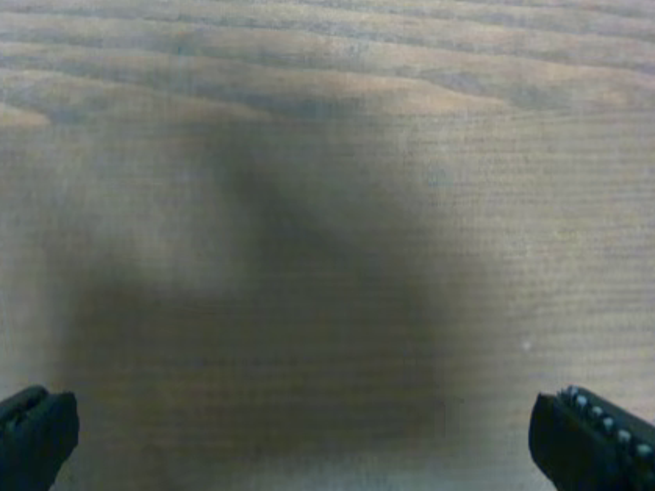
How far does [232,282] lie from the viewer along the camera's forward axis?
0.508 feet

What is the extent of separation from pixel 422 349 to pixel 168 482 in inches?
3.21

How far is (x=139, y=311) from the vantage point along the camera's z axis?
149 millimetres

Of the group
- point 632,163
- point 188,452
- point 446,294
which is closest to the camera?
point 188,452

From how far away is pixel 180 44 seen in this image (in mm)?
179

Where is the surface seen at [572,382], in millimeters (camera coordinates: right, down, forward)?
(74, 42, 157)

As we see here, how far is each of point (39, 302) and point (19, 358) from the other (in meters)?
0.02

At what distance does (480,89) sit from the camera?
0.612 ft

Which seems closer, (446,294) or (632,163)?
(446,294)

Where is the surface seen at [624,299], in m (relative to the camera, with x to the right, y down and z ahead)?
(0.096, 0.017, 0.167)

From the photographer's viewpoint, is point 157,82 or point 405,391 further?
point 157,82

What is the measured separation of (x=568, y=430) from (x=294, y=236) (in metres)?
0.10

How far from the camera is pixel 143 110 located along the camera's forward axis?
16.9cm

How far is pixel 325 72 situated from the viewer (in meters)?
0.18

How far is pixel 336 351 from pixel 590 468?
0.08m

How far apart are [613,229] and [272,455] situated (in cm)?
13.3

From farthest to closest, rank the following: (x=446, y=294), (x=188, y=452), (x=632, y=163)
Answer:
(x=632, y=163) → (x=446, y=294) → (x=188, y=452)

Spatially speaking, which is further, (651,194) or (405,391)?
(651,194)

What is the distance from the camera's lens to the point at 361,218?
0.17m

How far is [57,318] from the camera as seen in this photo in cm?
14.6

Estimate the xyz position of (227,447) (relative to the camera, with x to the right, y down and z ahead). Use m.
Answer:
(-0.028, 0.056, 0.141)

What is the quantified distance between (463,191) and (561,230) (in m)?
0.04

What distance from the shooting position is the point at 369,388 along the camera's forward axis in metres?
0.15
